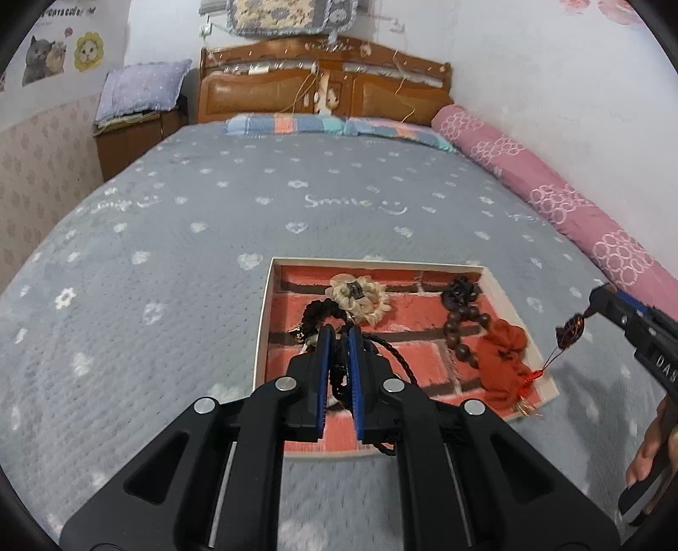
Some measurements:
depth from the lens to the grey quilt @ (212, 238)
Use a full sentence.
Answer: Looking through the camera, the grey quilt @ (212, 238) is about 41.4 cm away.
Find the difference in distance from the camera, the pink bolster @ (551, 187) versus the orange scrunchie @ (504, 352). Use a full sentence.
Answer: The range offset of the pink bolster @ (551, 187) beyond the orange scrunchie @ (504, 352) is 51.0 cm.
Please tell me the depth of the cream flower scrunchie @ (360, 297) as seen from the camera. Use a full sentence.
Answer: The z-distance from the camera to the cream flower scrunchie @ (360, 297) is 32.3 cm.
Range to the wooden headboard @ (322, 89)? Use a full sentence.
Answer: The image puts the wooden headboard @ (322, 89) at a depth of 139.1 cm.
